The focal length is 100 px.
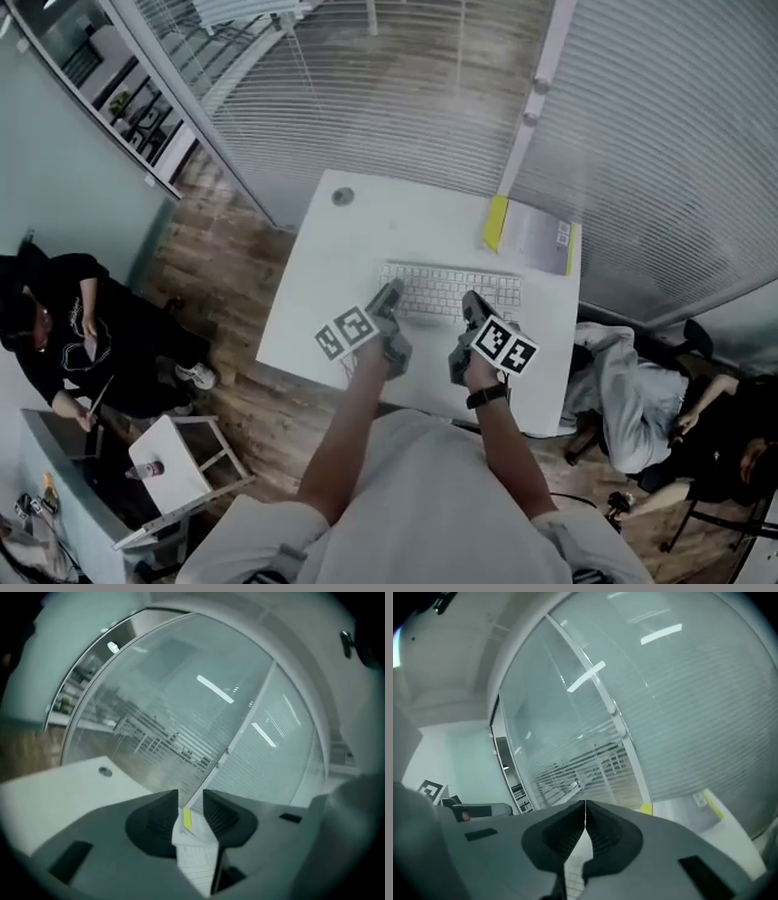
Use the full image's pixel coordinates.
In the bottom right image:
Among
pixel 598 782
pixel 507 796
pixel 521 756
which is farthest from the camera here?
pixel 507 796

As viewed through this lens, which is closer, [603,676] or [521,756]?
[603,676]

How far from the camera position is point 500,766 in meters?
1.04

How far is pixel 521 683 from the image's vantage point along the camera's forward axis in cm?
60.7

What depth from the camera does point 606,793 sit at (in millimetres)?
391

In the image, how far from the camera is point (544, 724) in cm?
52.8

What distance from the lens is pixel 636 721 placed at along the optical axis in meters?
0.30

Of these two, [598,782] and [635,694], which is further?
[598,782]

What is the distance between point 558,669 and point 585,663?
0.16 metres

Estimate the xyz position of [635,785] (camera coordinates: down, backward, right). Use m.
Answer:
(0.146, -0.324, 0.183)

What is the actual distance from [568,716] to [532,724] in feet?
0.95

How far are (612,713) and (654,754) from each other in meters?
0.20

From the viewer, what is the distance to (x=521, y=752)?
706 mm

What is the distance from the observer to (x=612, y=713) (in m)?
0.34

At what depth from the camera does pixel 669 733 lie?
25.6 centimetres

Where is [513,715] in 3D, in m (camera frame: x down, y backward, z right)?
(-0.247, -0.704, -0.586)

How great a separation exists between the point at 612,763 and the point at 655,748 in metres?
0.16

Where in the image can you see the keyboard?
(573, 865)
